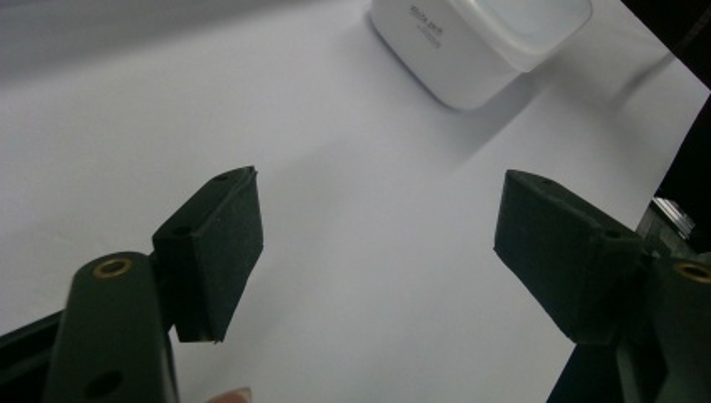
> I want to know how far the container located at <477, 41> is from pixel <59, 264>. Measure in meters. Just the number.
0.217
